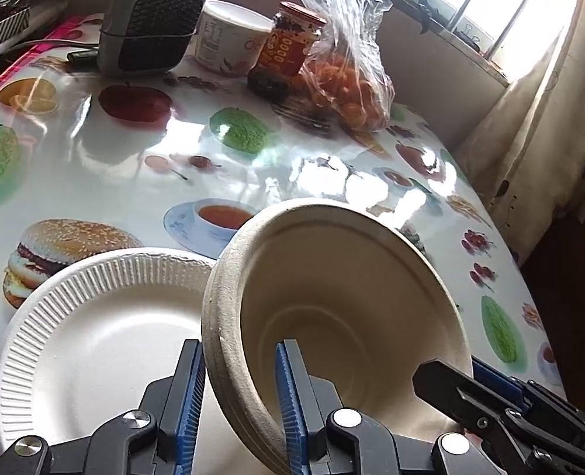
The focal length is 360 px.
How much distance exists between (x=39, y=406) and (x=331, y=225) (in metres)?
0.17

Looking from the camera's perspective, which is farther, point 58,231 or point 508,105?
point 508,105

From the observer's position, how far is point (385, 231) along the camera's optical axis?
18.1 cm

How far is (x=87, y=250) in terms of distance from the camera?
0.688 ft

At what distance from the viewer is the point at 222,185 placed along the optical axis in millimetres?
310

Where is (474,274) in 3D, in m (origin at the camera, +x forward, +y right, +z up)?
(0.424, 0.238, -0.044)

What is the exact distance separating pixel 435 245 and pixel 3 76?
1.803ft

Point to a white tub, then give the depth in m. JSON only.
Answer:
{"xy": [234, 35], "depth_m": 0.426}

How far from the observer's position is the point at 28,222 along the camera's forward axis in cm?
19.9

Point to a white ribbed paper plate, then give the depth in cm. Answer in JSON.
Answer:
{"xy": [87, 335], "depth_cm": 16.5}

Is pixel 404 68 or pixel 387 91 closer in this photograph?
pixel 387 91

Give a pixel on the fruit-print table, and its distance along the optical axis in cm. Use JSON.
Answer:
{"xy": [99, 170], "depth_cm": 25.7}

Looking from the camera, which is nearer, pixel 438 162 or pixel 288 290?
pixel 288 290

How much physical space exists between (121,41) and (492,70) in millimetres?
847

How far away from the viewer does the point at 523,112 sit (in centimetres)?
70.7

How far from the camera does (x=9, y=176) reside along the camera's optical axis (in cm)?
21.0

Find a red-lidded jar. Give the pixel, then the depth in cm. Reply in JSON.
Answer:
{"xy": [286, 47], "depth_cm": 41.9}

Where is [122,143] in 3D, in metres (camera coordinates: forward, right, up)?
(0.288, -0.149, 0.087)

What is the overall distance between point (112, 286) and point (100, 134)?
175mm

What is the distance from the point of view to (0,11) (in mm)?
321

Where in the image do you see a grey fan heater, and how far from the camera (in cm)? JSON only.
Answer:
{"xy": [152, 24], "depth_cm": 31.7}

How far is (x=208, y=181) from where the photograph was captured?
305 mm
